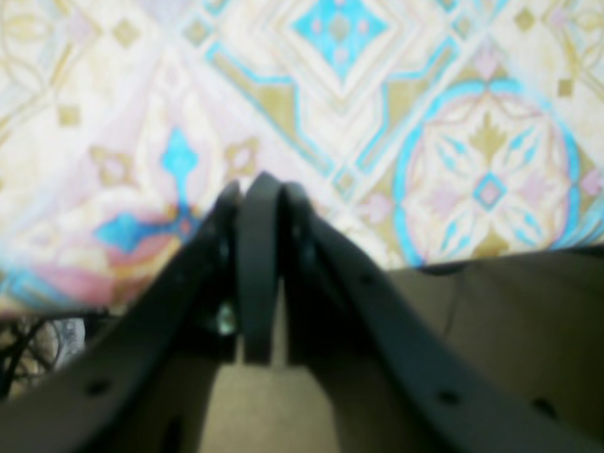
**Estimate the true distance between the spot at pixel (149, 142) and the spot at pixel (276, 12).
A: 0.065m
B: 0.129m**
A: 0.065m

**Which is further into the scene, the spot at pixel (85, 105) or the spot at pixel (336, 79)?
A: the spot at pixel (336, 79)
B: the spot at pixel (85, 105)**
A: the spot at pixel (336, 79)

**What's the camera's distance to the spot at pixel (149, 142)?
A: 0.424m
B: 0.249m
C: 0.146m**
C: 0.146m

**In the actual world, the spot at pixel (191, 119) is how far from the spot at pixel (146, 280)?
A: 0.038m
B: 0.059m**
B: 0.059m

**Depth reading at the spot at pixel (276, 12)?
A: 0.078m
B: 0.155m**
B: 0.155m

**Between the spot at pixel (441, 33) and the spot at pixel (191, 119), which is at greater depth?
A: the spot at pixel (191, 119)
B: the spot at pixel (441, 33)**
B: the spot at pixel (441, 33)

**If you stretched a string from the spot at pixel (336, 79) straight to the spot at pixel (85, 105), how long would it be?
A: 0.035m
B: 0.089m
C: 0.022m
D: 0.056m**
B: 0.089m

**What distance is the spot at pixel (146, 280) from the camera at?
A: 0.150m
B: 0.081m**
A: 0.150m

